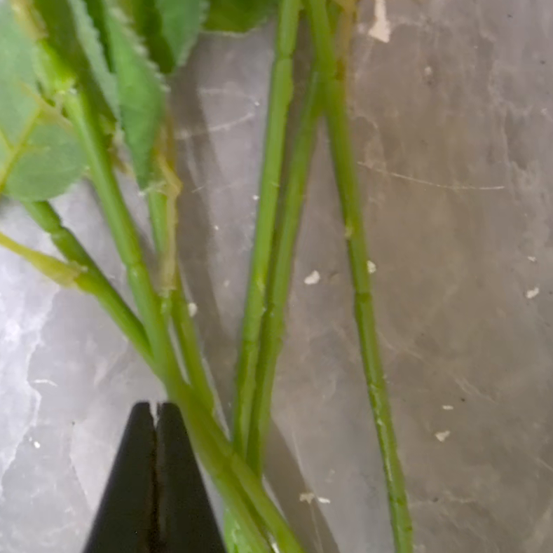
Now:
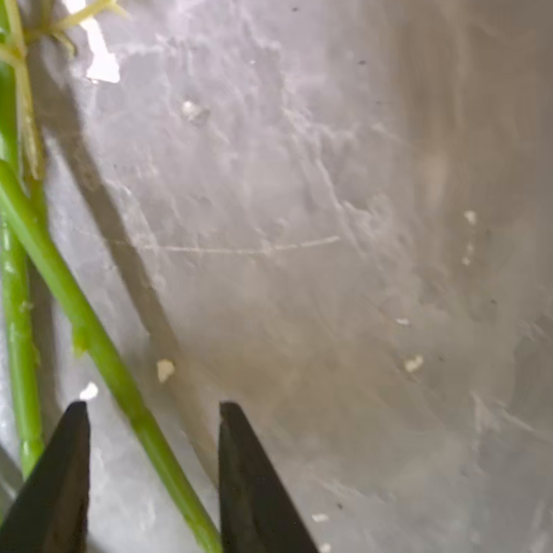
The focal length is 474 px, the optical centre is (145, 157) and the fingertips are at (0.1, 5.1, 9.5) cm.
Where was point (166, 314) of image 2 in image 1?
[379, 225]
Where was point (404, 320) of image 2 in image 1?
[532, 258]
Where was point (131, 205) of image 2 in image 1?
[375, 136]
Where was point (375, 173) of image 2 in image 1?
[535, 144]
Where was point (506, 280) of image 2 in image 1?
out of view
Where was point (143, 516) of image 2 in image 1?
[326, 388]
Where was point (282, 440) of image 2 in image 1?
[435, 339]
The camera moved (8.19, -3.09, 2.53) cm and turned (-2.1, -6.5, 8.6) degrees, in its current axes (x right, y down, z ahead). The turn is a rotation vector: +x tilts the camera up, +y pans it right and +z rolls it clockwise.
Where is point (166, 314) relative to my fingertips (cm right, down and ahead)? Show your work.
Match in image 1: (379, 225)
Lens distortion: small
With the camera's turn undone = (379, 225) rotated by (2.1, 6.5, -8.6) degrees = (456, 169)
Disparity in x = 456 - 166 = 290 px
Pixels from centre = 456 - 145 = 311 px
Depth = (focal length · move right - pixels from centre · move ahead) / disparity = (474 · 8.19 - 311 · 2.53) / 290 = (3882.06 - 786.83) / 290 = 3095.23 / 290 = 10.7 cm
Right of the camera ≈ 0.5 cm
Down from the camera ≈ 3.3 cm
From the fingertips = (right, down, depth) - fingertips = (0.5, 3.3, 10.7) - (0.1, 5.1, 9.5) = (0.4, -1.8, 1.2) cm
Between the fingers? no
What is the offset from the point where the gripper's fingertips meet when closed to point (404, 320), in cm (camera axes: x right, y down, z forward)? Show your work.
Match in image 1: (532, 258)
Lens distortion: small
With the camera's turn undone = (532, 258) rotated by (2.1, 6.5, -8.6) degrees = (640, 181)
Disparity in x = 640 - 404 = 236 px
Pixels from centre = 640 - 145 = 495 px
Depth = (focal length · move right - pixels from centre · move ahead) / disparity = (474 · 8.19 - 495 · 2.53) / 236 = (3882.06 - 1252.35) / 236 = 2629.71 / 236 = 11.1 cm
Right of the camera ≈ 6.0 cm
Down from the camera ≈ 3.6 cm
From the fingertips = (right, down, depth) - fingertips = (6.0, 3.6, 11.1) - (0.1, 5.1, 9.5) = (5.9, -1.5, 1.6) cm
Between the fingers? no
